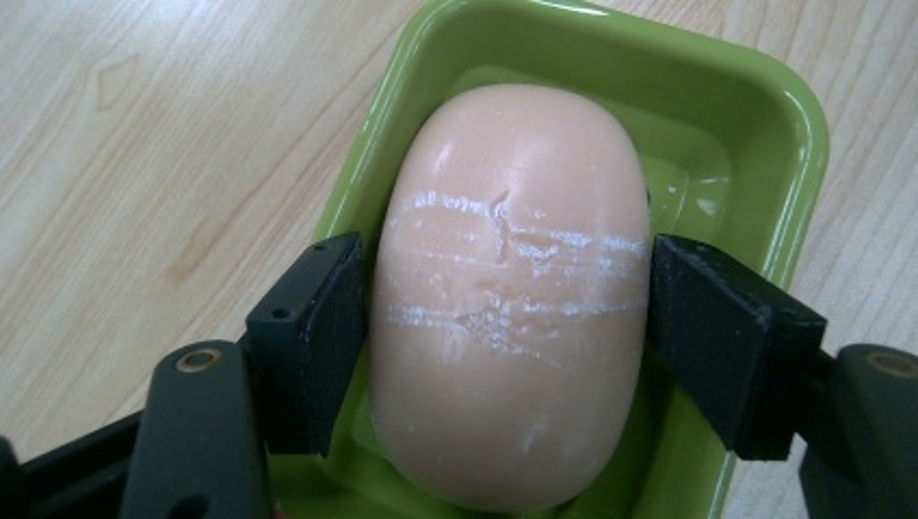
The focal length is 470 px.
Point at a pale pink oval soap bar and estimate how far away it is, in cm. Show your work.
Pixel: (514, 258)
Edges: (376, 286), (643, 310)
Size in pixels = sqrt((643 - 376)^2 + (310 - 286)^2) = 268 px
Real size ≈ 4.8 cm
Distance from the camera = focal length * real size / size in pixels = 470 * 4.8 / 268 = 8.4 cm
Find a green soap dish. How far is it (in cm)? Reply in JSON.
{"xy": [717, 113], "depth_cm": 10.8}
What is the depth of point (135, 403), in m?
0.134
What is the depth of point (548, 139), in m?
0.083
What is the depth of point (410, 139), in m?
0.096
